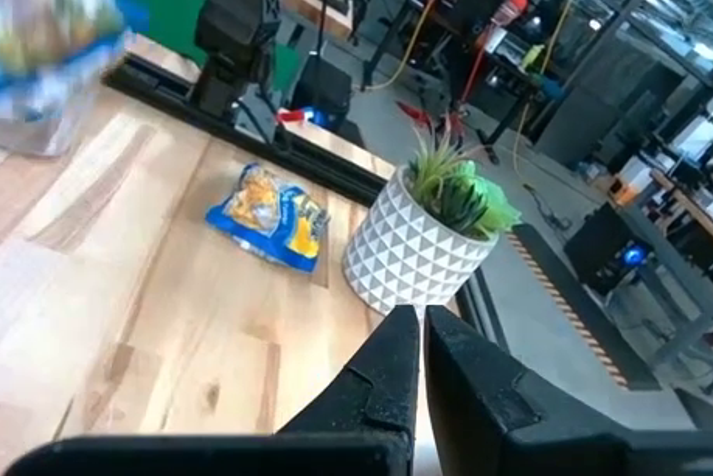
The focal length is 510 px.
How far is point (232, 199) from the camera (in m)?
0.495
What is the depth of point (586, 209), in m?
5.096
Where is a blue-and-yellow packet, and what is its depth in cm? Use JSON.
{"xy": [269, 215], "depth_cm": 50.2}
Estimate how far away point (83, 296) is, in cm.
36.2
